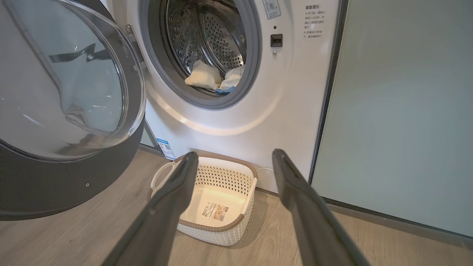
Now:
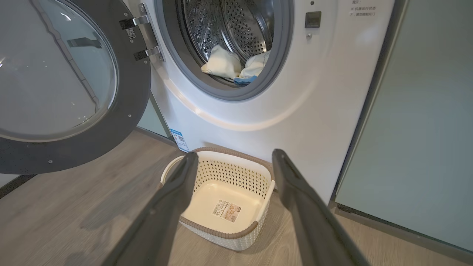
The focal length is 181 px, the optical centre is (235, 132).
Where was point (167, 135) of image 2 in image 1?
[153, 145]
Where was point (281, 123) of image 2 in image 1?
[258, 126]
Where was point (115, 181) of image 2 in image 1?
[102, 193]
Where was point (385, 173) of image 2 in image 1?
[347, 164]
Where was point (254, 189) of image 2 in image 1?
[239, 189]
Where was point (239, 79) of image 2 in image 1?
[220, 90]
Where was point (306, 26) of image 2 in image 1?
[272, 45]
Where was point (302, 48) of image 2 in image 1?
[270, 63]
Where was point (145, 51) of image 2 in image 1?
[134, 66]
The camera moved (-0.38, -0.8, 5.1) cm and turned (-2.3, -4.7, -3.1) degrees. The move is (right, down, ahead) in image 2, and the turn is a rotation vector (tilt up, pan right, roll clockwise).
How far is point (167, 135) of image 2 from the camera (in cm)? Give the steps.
Same point in image 1: (153, 145)
Lens distortion: small
Corrected for the turn = (153, 145) rotated by (2.3, 4.7, 3.1) degrees = (170, 134)
Parallax in x = 170 - 167 = 3 px, too small to triangulate
Depth by eye ≈ 79.3 cm
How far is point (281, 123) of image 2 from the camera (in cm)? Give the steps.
Same point in image 1: (258, 126)
Lens distortion: small
Corrected for the turn = (258, 126) rotated by (2.3, 4.7, 3.1) degrees = (274, 120)
Parallax in x = 274 - 281 = -7 px, too small to triangulate
Depth by eye ≈ 40.0 cm
